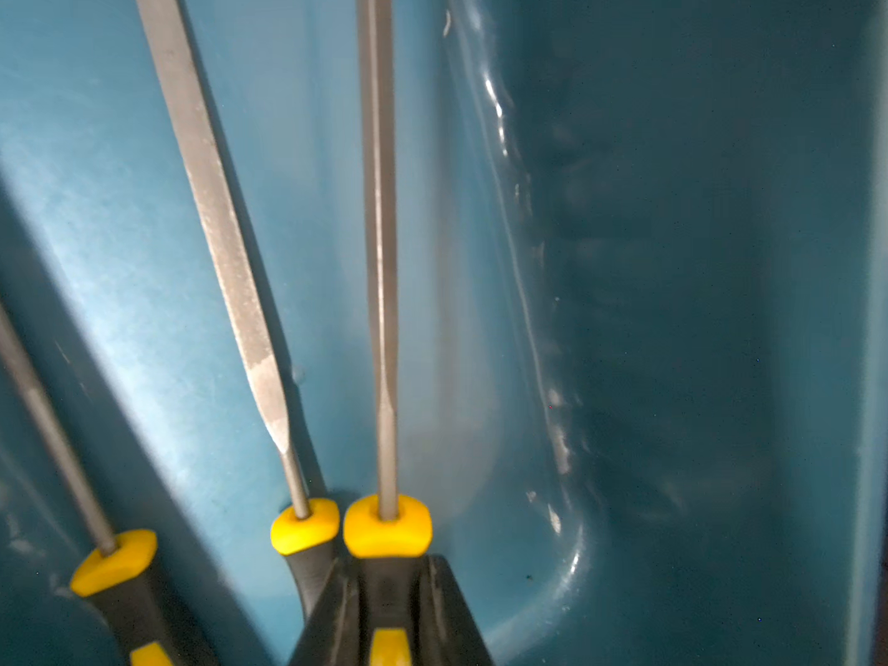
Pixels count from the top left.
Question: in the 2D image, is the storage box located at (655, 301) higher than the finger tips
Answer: Yes.

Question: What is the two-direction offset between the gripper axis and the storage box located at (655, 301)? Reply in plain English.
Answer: In the tool frame, pointing the fingers straight at the storage box located at (655, 301) calls for a shift of 5.2 cm to the right and 5.8 cm up.

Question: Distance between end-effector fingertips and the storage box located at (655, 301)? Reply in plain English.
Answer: The distance separating the storage box located at (655, 301) from the fingertips is 8.0 cm.

